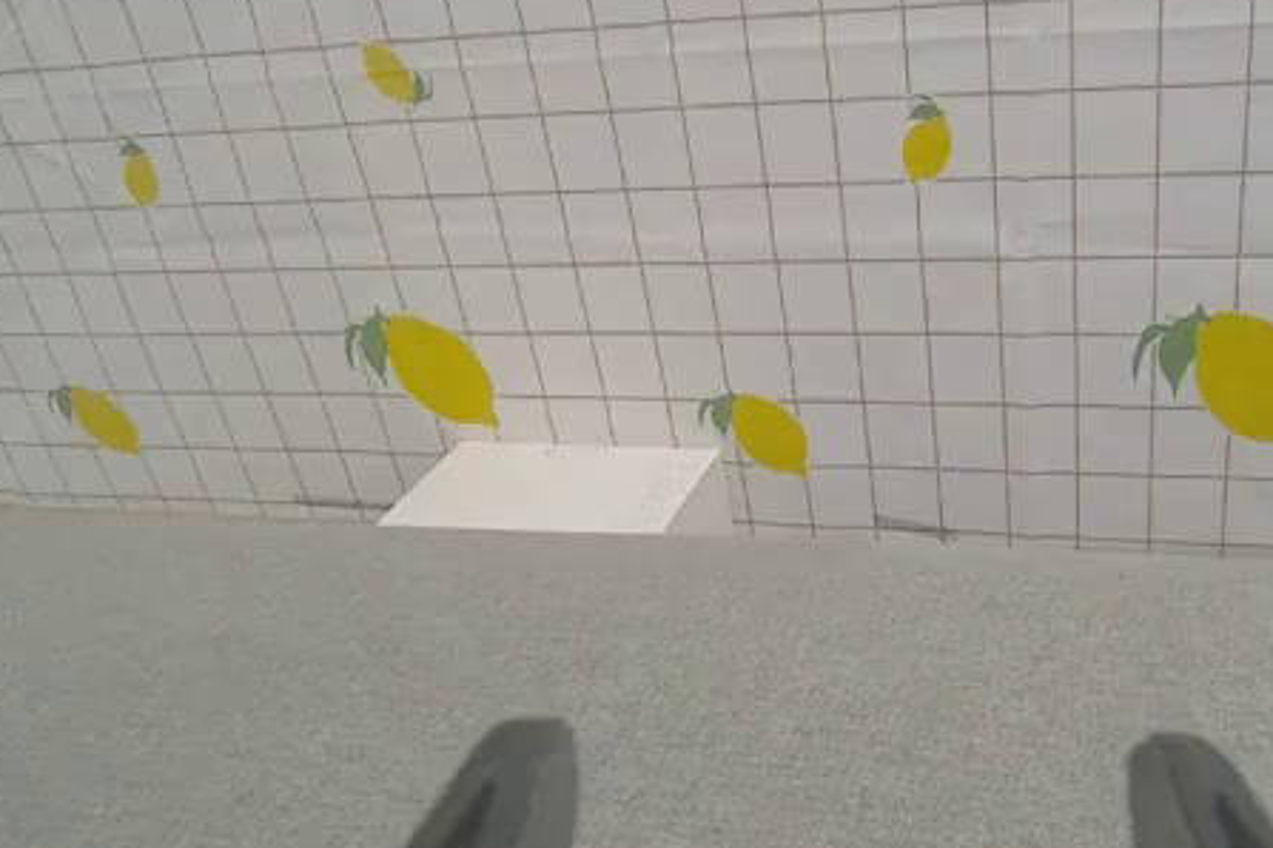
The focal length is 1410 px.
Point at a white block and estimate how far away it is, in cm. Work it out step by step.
Pixel: (528, 488)
Edge pixels: (421, 483), (728, 493)
Size in the image = √((728 − 421)² + (493 − 483)²) = 307 px
Physical size ≈ 23.0 cm
Depth = focal length × physical size ÷ size in the image = 1410 × 23.0 ÷ 307 = 105.6 cm
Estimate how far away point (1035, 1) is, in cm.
80.0
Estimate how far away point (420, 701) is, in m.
0.408
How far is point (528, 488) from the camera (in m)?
1.017
